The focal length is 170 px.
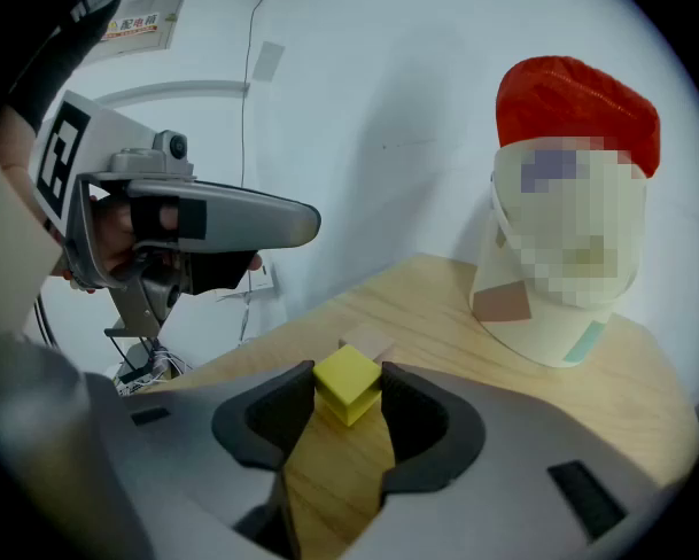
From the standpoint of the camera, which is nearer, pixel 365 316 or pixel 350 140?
pixel 365 316

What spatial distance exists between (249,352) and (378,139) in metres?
0.518

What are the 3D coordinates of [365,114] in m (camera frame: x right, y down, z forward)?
(0.045, -0.444, 0.356)

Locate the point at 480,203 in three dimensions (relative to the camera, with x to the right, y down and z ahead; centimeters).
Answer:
(26.9, -15.5, 29.1)

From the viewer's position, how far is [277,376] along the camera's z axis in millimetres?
82

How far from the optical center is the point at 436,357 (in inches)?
5.82

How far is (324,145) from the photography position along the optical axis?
18.72 inches

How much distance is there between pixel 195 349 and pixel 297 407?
1036mm

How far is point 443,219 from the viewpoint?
355mm

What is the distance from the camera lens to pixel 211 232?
0.222 feet

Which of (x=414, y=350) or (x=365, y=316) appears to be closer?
(x=414, y=350)

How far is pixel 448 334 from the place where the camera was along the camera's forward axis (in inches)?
6.75

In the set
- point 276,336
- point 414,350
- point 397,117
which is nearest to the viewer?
point 414,350

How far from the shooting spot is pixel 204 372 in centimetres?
13.5

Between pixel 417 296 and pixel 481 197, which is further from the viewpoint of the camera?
pixel 481 197

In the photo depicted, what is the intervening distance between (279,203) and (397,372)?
0.112 m

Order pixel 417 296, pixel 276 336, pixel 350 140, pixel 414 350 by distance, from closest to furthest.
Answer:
pixel 414 350
pixel 276 336
pixel 417 296
pixel 350 140

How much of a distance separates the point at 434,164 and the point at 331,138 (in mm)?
337

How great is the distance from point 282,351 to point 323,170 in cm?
56.1

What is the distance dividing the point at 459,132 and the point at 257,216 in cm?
42.1

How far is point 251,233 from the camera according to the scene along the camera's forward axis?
0.079m

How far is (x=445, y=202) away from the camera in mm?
337

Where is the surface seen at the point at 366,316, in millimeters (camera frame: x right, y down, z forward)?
(21, 44, 207)
